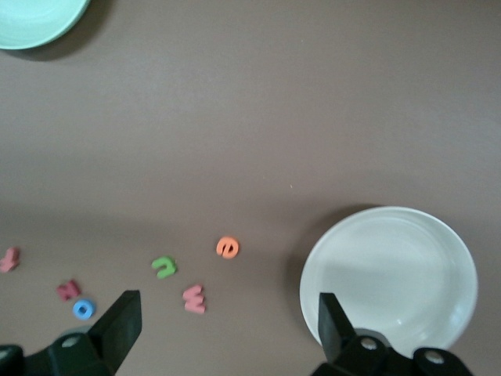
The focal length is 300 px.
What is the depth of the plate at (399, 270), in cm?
33.6
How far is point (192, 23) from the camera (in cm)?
33.9
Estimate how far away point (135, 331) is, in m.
0.143
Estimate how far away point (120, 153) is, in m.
0.364
